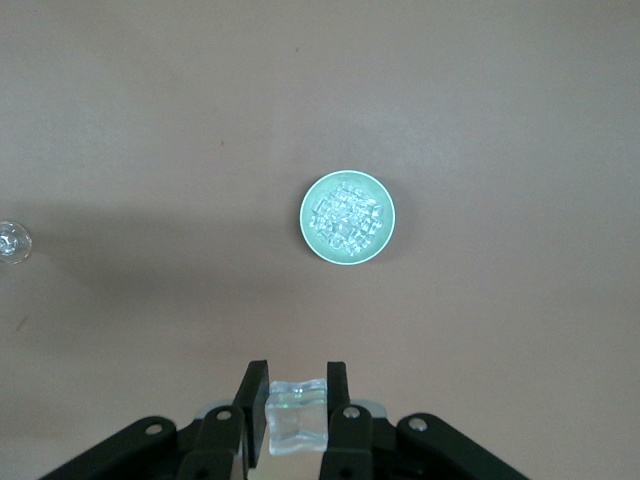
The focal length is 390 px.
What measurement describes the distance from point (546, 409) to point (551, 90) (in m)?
0.523

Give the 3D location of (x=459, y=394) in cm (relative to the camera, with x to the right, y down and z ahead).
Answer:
(23.3, 26.0, 65.5)

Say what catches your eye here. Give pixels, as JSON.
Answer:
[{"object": "clear ice cube", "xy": [297, 416]}]

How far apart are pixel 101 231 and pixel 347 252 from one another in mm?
394

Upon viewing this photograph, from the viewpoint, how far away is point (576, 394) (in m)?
0.652

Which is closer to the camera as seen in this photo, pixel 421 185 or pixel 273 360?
pixel 421 185

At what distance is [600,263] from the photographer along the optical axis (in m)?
0.613

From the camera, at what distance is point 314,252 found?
61.5 centimetres

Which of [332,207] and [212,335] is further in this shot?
[212,335]

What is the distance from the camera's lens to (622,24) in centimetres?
55.4

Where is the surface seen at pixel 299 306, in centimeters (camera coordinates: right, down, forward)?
(-3.7, 10.6, 63.1)

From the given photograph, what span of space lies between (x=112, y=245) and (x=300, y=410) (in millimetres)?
586

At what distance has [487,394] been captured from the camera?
0.654m

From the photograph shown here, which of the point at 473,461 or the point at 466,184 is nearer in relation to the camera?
the point at 473,461

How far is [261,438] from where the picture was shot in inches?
5.41

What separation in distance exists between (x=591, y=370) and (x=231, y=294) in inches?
24.20

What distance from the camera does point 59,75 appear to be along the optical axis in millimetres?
575

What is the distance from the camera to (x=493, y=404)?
657 mm
